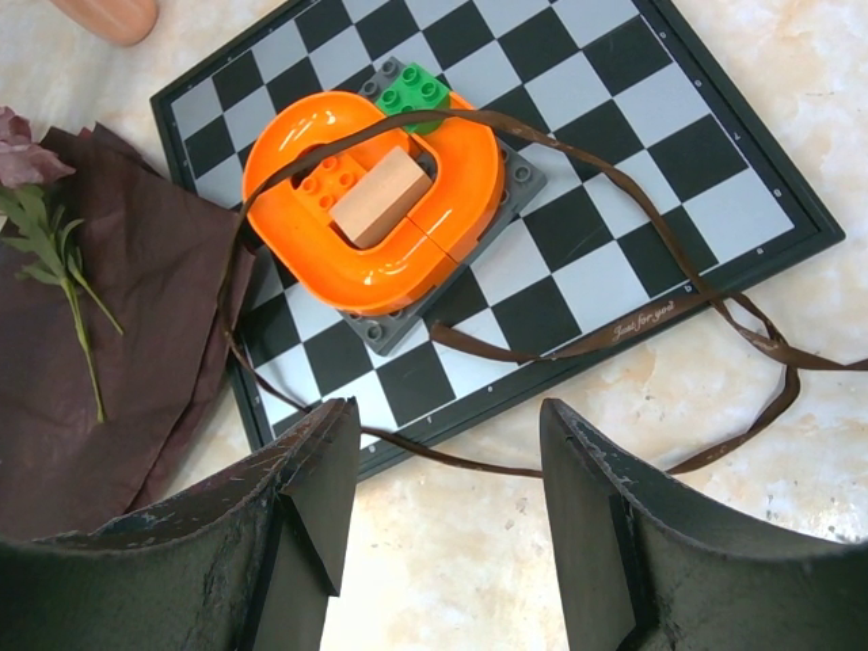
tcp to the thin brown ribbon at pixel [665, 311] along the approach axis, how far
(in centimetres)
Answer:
About 9.7cm
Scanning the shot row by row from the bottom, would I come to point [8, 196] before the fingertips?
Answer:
No
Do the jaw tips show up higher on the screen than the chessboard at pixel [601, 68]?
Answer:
No
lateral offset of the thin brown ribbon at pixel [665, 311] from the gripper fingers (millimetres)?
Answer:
Right by 97mm
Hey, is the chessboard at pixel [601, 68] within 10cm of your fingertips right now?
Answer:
No
